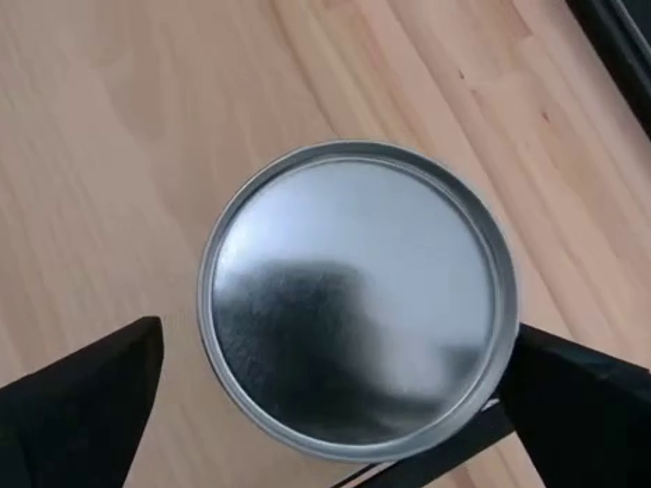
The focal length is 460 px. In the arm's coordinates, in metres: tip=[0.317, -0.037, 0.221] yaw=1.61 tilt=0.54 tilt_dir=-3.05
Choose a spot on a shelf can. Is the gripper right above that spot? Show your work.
Shelf can: at (359, 293)
Going straight down, the gripper lands at: (330, 332)
Offset right in the picture ≈ 0.004 m
Offset up in the picture ≈ 0.008 m
Picture right, in the arm's axes = (cos(yaw), sin(yaw)) = (cos(1.61), sin(1.61)) = (-0.039, 0.999)
Picture up, in the arm's axes = (-sin(yaw), cos(yaw)) = (-0.999, -0.039)
Move = offset right · picture right + offset up · picture up = 0.004 · (-0.039, 0.999) + 0.008 · (-0.999, -0.039) = (-0.008, 0.004) m
Target = tip + move = (0.317, -0.037) + (-0.008, 0.004) = (0.309, -0.033) m
Distance to move = √((-0.008)² + 0.004²) = 0.009 m
Lined up (within 0.02 m)? 0.009 < 0.02, so yes
